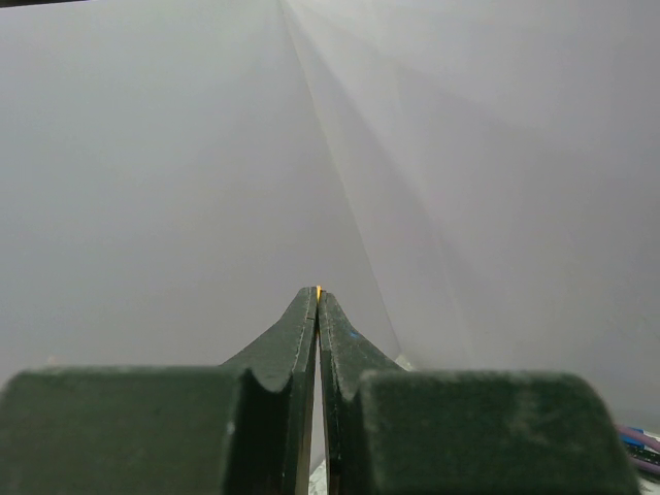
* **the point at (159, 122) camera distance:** 68 cm.
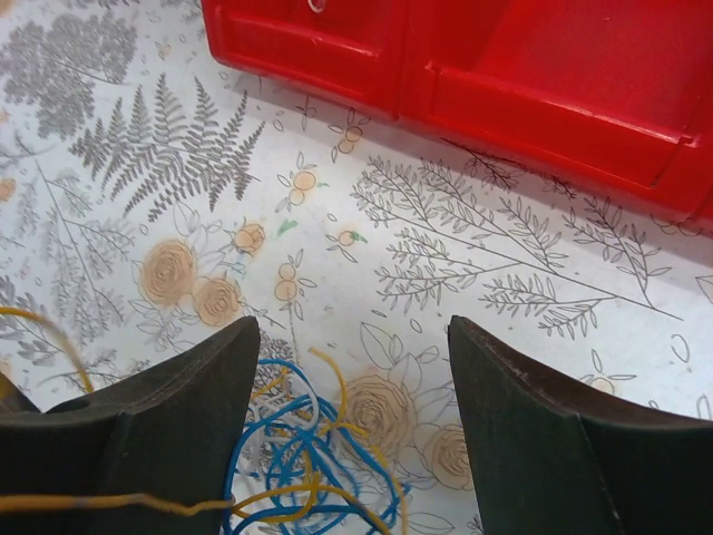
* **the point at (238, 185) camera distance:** 25 cm.
